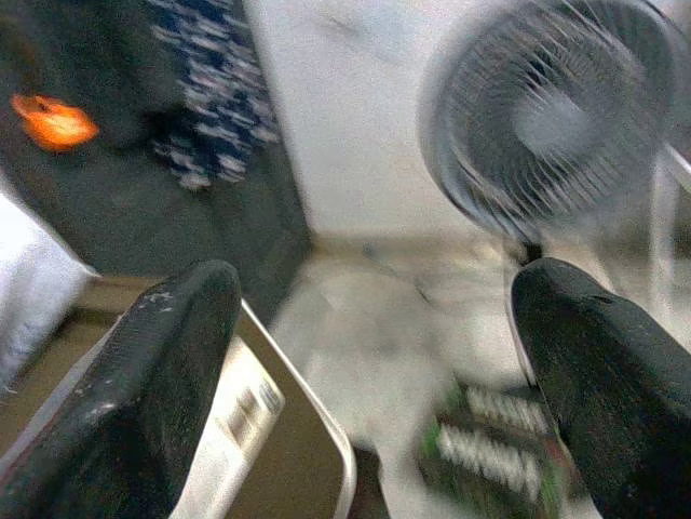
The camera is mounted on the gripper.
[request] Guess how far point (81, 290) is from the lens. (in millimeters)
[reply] Around 309 mm.
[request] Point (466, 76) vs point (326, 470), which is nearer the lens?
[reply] Point (326, 470).
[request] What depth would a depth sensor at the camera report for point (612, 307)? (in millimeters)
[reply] Around 72 mm.
